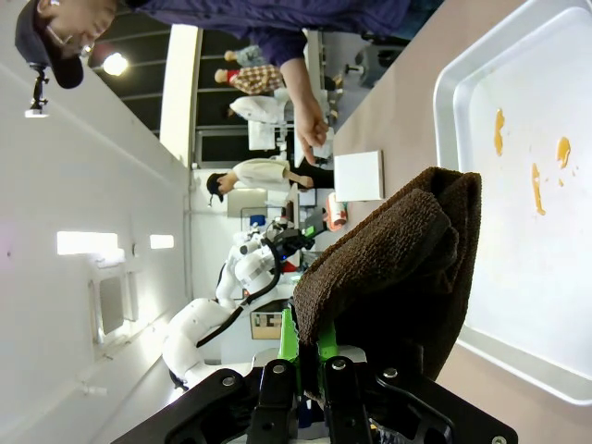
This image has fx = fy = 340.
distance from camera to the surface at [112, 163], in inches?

118.0 inches

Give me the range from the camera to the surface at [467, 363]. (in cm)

39.3 centimeters

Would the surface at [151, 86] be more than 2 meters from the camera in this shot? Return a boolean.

true

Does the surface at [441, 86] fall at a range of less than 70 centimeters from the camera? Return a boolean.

true

